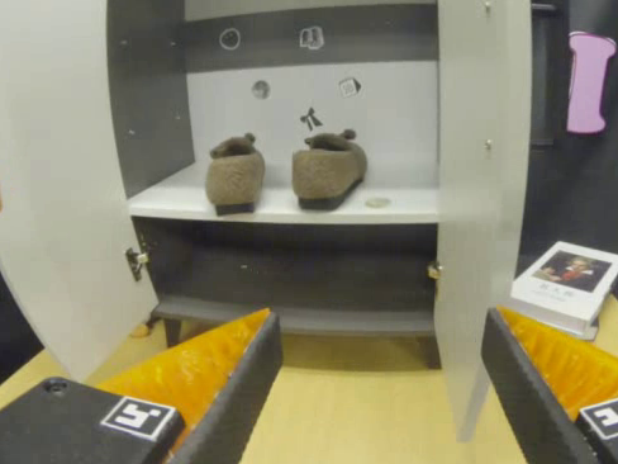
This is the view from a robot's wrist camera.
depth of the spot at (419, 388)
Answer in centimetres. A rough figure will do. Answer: Roughly 59 centimetres.
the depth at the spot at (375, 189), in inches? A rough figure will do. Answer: Roughly 23 inches.
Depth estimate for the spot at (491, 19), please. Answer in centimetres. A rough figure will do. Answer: Roughly 19 centimetres.
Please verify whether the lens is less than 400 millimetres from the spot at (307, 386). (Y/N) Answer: N.
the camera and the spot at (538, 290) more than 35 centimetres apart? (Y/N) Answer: Y.
